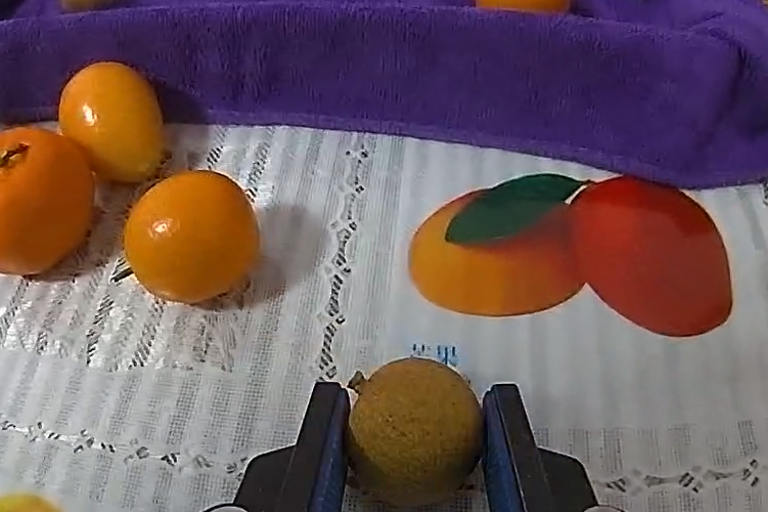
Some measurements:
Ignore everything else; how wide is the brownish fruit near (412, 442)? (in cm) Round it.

2

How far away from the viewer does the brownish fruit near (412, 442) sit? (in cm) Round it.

10

